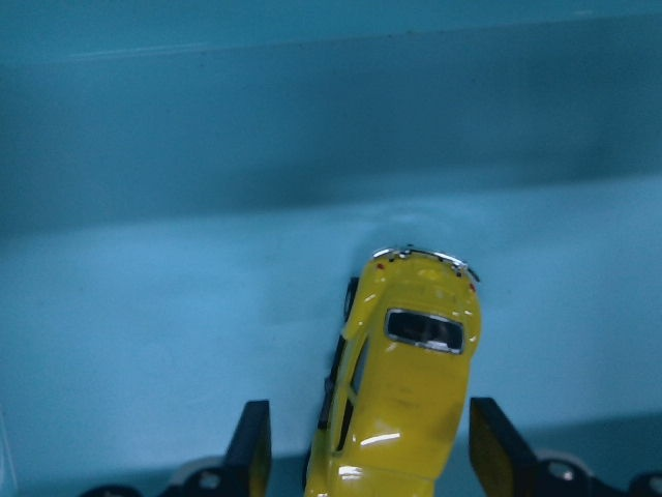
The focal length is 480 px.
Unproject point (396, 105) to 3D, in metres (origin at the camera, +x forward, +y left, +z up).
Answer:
(0.177, -0.022, 0.052)

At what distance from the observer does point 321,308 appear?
18.5 centimetres

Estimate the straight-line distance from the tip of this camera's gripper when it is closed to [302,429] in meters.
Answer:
0.042

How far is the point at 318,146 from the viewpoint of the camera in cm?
17.7

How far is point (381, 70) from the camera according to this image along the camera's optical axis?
176mm

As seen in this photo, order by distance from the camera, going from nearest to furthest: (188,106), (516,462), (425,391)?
(516,462) → (425,391) → (188,106)

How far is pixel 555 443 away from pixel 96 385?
0.609ft

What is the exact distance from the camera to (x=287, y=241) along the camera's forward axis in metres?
0.181

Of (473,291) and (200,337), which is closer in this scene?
(473,291)

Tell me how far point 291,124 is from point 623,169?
0.127m

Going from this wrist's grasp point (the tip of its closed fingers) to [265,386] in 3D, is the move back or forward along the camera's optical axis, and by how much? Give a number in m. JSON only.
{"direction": "forward", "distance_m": 0.029}

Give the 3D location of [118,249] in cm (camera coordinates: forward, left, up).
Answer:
(17.9, 8.2, -0.1)

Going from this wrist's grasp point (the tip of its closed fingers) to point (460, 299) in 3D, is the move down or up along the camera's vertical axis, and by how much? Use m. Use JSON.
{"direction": "up", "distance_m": 0.042}

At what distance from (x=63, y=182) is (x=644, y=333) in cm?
23.2

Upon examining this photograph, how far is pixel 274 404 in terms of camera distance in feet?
0.621

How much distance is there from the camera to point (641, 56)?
17.8cm

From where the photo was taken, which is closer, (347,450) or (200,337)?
(347,450)

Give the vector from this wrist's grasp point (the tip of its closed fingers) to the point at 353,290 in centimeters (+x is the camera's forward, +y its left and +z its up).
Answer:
(1.9, 0.5, 4.3)

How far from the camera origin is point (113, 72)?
17.3cm

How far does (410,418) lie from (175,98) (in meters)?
0.137

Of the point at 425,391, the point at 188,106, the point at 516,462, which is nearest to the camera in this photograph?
the point at 516,462

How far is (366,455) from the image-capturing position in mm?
151

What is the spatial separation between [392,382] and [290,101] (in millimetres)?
105

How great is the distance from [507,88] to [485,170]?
3.1cm

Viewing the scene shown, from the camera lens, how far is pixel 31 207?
176mm

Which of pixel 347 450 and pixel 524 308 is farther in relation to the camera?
pixel 524 308

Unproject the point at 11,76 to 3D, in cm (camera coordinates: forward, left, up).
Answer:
(17.1, 11.7, 6.1)
